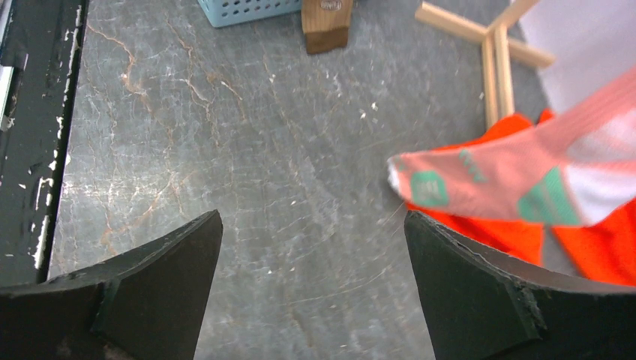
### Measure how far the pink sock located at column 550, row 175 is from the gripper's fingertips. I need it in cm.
19.7

